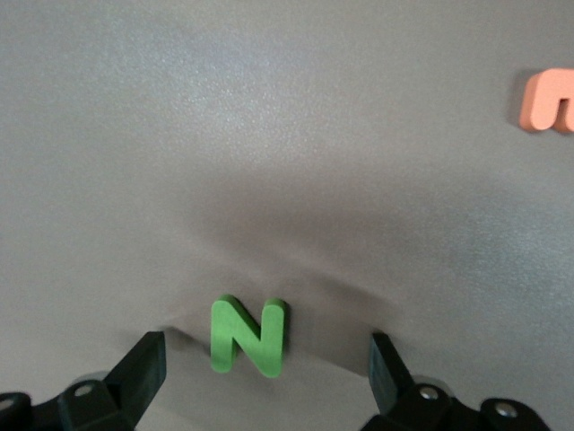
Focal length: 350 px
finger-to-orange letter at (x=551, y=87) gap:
154 mm
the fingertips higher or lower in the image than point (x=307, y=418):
higher
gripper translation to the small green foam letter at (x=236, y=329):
11 mm to the left, then 20 mm up, then 23 mm back
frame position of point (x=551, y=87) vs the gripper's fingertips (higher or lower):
higher
